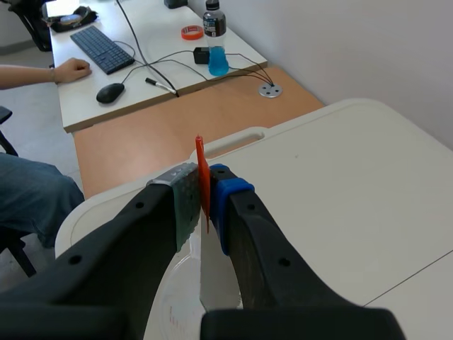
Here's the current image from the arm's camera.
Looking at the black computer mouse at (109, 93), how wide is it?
0.054 m
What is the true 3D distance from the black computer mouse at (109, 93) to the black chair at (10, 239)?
0.717 m
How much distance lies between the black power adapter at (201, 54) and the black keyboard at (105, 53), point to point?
0.385 m
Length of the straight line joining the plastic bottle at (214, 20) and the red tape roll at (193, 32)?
0.363 m
